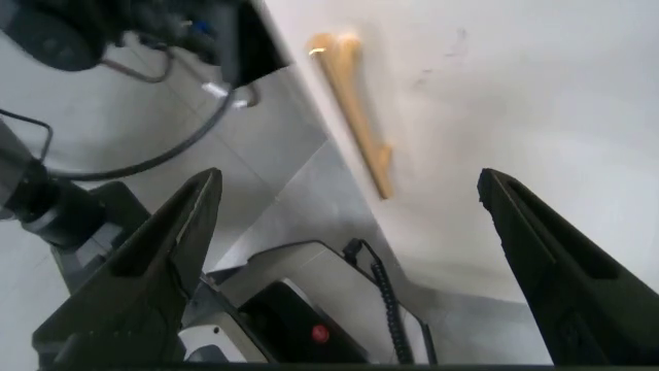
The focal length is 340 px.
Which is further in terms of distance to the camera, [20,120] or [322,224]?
[322,224]

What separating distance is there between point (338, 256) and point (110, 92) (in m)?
0.549

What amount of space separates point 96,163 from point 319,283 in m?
0.507

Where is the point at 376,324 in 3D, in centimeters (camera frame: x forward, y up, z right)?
(64.5, -26.6, 9.0)

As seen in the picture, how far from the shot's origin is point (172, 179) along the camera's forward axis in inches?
30.16

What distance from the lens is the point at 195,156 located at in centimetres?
77.3

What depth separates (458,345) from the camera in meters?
0.604

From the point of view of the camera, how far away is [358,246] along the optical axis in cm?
75.4

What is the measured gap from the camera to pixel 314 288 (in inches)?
26.77

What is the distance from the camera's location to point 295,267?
2.317 feet

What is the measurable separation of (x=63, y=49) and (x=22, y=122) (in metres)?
0.452

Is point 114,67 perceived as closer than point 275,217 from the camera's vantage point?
Yes

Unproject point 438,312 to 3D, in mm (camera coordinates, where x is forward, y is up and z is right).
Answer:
(647, -245, 209)

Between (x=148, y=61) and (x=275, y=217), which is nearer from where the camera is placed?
(x=148, y=61)

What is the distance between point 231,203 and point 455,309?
0.575 m

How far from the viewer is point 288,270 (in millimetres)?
702

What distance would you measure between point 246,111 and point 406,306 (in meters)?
0.560

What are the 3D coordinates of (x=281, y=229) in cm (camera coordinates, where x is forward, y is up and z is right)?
(88.4, -11.6, -12.5)

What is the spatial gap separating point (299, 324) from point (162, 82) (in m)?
0.548

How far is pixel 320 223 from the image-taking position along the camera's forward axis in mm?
854

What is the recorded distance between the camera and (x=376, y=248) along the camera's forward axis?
767 mm
